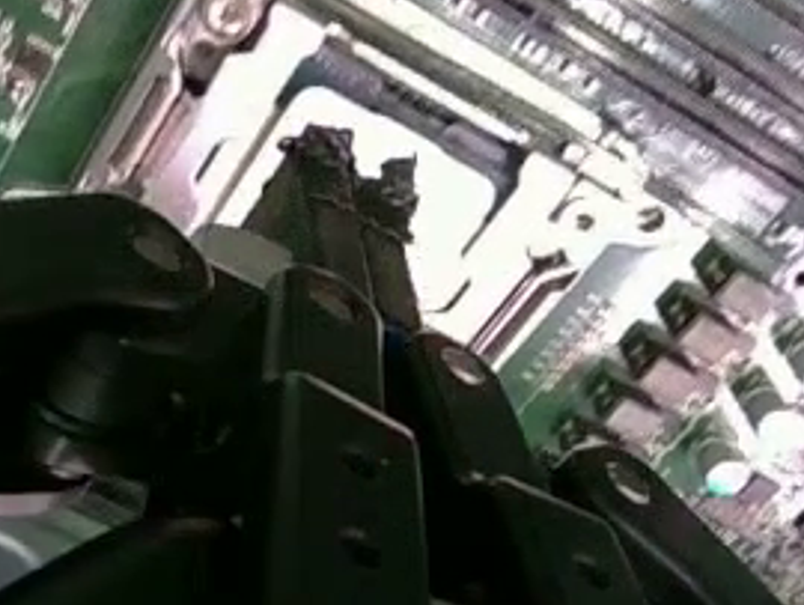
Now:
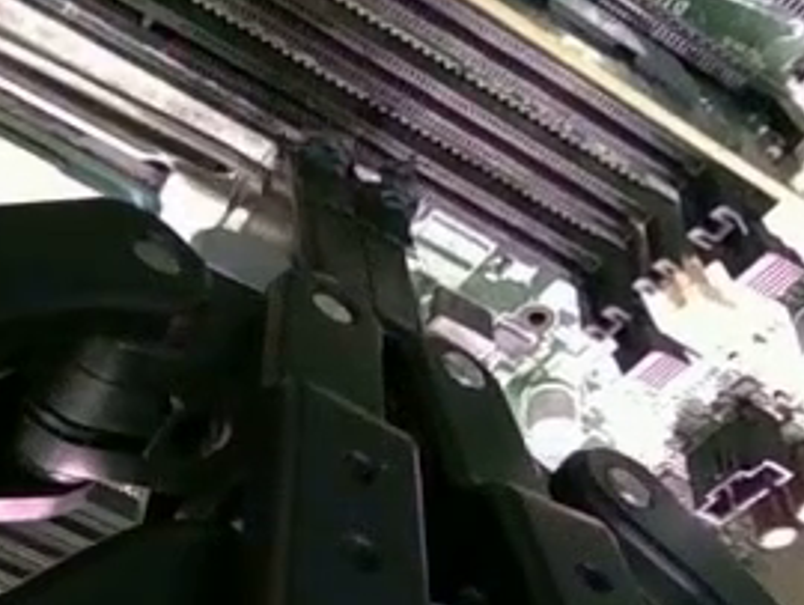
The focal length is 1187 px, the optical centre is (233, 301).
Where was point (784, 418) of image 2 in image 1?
out of view
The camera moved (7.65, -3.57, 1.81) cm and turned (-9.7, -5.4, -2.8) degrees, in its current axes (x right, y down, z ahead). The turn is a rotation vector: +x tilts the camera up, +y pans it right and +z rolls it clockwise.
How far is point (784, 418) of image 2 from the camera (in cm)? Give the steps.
In image 1: out of view, so can't triangulate
Estimated depth: about 18.4 cm
